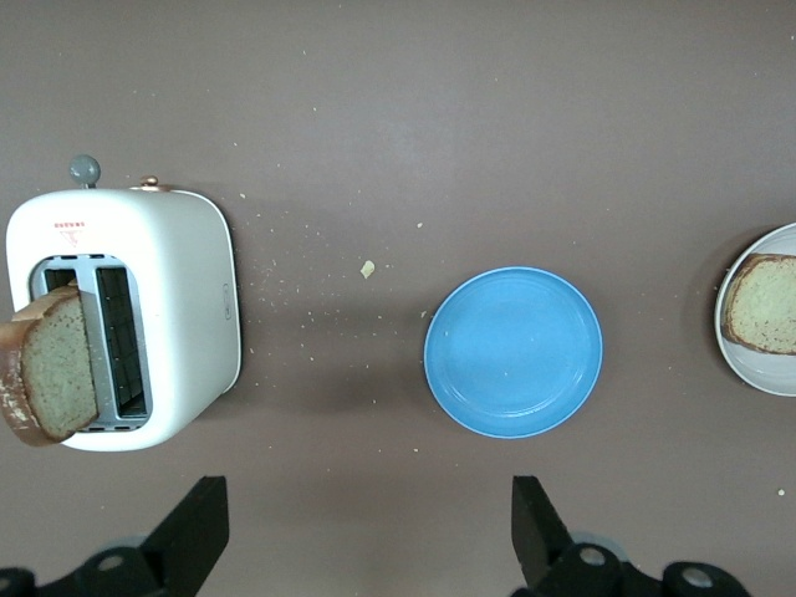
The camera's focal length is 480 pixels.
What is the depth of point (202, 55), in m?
0.501
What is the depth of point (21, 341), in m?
0.326
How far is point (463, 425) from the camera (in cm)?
57.0
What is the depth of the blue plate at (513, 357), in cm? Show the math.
Actual size ≈ 20.0 cm
Edges: (433, 392), (594, 312)
Apparent size = √((594 − 433)² + (392 − 312)²) = 180 px
Depth = focal length × actual size ÷ apparent size = 480 × 20.0 ÷ 180 = 53.3 cm
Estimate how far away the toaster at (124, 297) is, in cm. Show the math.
Actual size ≈ 21.6 cm
Edges: (112, 189), (141, 448)
Apparent size = √((141 − 112)² + (448 − 189)²) = 261 px
Depth = focal length × actual size ÷ apparent size = 480 × 21.6 ÷ 261 = 39.7 cm
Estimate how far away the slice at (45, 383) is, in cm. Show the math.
Actual size ≈ 10.5 cm
Edges: (33, 302), (54, 442)
Apparent size = √((54 − 33)² + (442 − 302)²) = 142 px
Depth = focal length × actual size ÷ apparent size = 480 × 10.5 ÷ 142 = 35.5 cm
